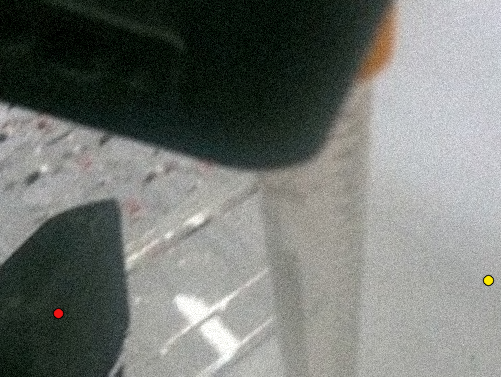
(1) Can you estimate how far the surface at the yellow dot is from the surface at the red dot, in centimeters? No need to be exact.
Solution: 17 cm
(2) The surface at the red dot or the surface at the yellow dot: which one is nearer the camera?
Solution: the surface at the red dot
